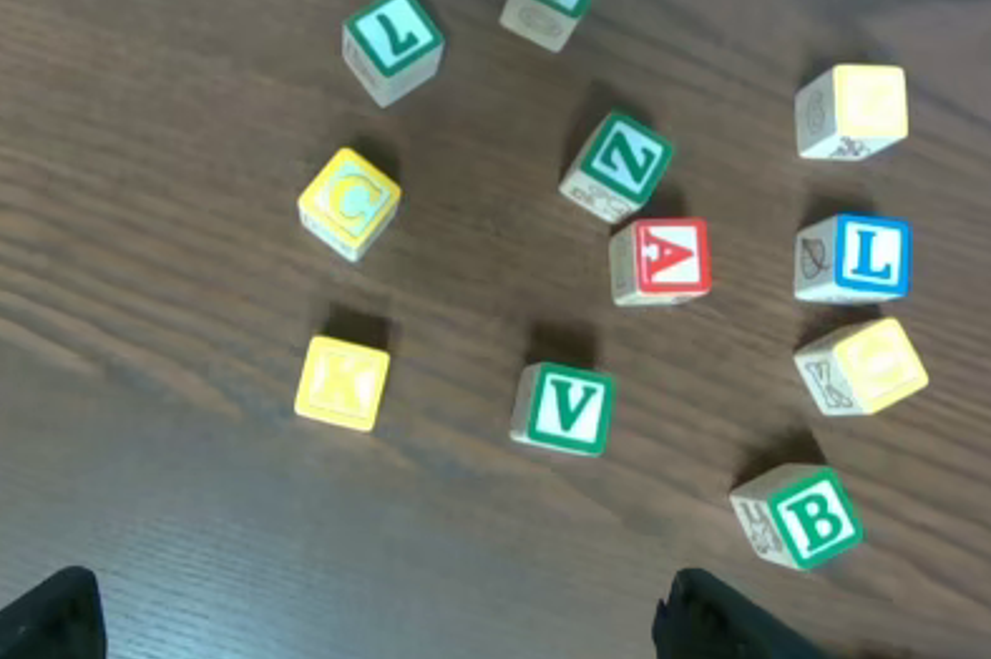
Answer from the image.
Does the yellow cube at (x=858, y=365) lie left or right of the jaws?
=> right
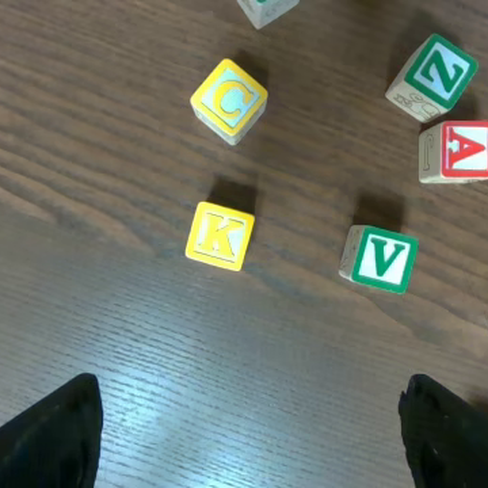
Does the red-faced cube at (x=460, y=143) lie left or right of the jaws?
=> right
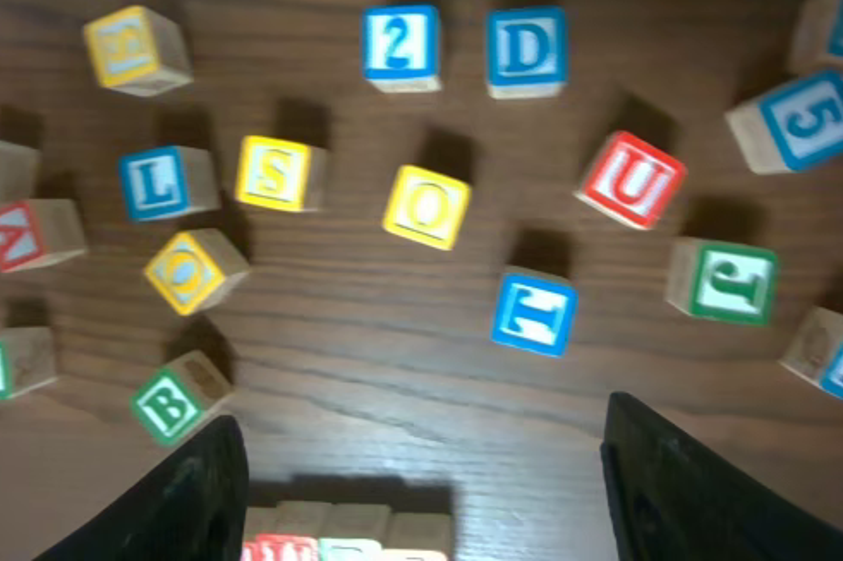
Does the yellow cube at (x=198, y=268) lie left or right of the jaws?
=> left
